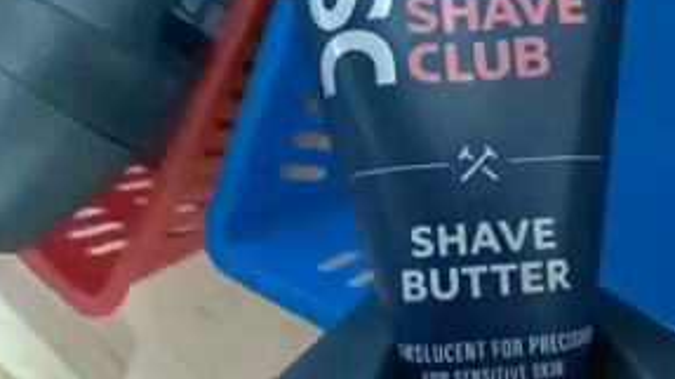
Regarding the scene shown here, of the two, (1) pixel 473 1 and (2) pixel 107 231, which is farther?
(2) pixel 107 231

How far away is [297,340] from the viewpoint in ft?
0.721

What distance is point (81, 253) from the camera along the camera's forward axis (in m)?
0.167

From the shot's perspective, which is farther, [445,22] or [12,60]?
[12,60]

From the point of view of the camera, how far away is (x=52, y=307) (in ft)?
0.889

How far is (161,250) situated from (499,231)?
10.3 centimetres

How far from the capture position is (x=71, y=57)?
0.137 metres

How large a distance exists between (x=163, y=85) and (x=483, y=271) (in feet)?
0.287

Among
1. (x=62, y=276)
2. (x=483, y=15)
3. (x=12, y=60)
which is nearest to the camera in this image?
(x=483, y=15)

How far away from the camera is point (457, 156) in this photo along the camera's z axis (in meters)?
0.075

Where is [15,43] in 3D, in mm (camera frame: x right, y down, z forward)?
(-53, -24, 135)

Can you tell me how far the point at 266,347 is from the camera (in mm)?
225

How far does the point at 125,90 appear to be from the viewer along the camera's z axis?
0.142 meters

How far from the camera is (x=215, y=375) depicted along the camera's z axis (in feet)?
0.771

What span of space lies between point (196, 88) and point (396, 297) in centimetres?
8.5

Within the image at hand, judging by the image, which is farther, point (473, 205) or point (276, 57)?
point (276, 57)

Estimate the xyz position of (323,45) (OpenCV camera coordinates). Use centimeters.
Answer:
(-0.1, -1.5, 7.9)

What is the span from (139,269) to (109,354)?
10.7 cm

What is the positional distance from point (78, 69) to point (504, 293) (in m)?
0.092

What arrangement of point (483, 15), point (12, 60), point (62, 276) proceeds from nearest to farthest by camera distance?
point (483, 15) < point (12, 60) < point (62, 276)

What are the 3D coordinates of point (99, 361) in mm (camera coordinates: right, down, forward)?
(-77, 56, 260)

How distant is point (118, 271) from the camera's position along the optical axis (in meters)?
0.162
